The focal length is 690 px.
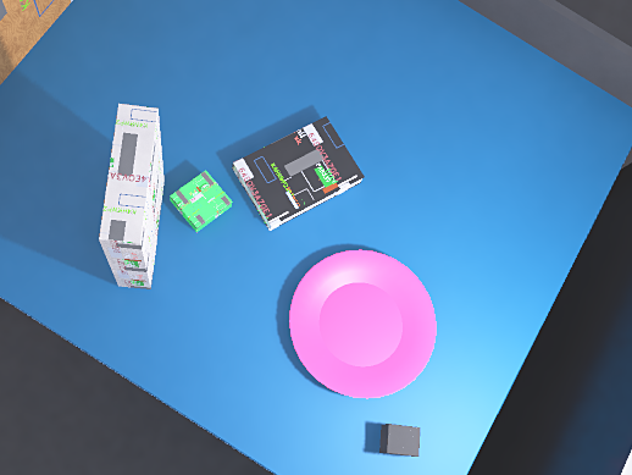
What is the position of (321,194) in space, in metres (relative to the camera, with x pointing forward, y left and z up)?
(1.239, -0.009, 0.076)

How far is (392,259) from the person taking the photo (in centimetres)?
123.3

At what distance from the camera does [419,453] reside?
1.119 meters

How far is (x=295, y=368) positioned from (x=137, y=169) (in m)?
0.445

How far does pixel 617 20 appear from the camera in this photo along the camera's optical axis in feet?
7.734

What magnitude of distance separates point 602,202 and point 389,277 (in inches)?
18.08

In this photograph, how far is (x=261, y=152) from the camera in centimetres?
124.3

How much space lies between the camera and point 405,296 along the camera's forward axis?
1229 millimetres

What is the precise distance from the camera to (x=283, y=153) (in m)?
1.249

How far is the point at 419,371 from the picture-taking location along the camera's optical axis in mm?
1182

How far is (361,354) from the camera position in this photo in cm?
119.1

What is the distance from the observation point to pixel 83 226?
117.2 cm

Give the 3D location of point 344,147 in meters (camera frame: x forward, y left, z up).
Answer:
(1.274, -0.052, 0.164)

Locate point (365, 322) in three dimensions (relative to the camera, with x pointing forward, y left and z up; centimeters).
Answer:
(120.8, -8.6, -14.9)
